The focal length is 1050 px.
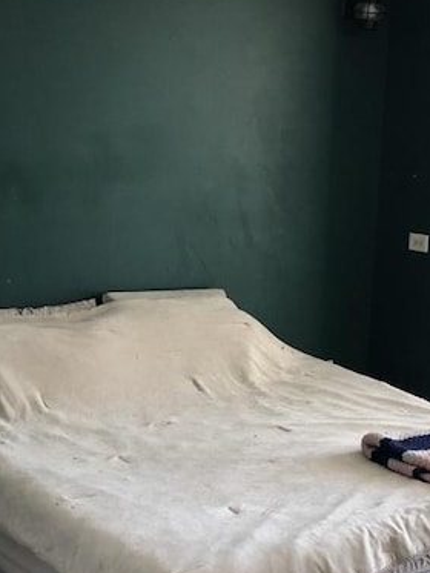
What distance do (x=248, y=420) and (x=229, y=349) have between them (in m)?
0.56

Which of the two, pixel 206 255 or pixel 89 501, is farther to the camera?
pixel 206 255

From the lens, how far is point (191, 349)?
14.0 ft

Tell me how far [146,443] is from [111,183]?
1373mm

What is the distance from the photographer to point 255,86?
4879mm

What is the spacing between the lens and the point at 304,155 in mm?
5065

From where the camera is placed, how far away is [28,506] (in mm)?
2972

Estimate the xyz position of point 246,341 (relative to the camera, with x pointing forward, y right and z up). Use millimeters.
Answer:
(4420, 133, -233)

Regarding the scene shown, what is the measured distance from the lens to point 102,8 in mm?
4447

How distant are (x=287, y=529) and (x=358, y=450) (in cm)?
78

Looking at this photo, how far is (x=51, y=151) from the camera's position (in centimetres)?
438

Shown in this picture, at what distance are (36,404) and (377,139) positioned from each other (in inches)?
93.0

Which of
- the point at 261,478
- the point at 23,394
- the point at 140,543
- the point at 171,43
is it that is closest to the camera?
the point at 140,543

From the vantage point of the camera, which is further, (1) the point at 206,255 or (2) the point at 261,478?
(1) the point at 206,255

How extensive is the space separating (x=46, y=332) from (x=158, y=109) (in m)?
1.16

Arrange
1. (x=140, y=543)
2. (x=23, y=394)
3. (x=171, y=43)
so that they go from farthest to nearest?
(x=171, y=43)
(x=23, y=394)
(x=140, y=543)

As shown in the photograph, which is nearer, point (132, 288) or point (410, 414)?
point (410, 414)

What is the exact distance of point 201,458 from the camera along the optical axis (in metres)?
3.40

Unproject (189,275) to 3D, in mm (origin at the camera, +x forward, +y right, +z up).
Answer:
(4779, -112, 44)

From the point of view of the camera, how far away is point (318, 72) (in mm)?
5063

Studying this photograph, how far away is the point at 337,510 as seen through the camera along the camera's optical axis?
2861 mm

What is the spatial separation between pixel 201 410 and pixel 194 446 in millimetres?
450

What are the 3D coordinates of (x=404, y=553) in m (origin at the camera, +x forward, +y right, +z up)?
(2.74, 0.51, -0.72)
